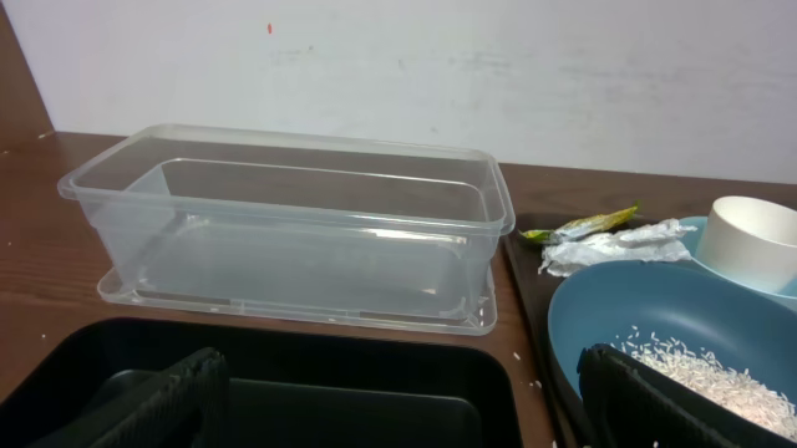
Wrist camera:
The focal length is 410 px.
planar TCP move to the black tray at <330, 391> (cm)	left 4.7, down 14.7
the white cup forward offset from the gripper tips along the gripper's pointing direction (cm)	19.7
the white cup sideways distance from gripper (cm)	right 26.4
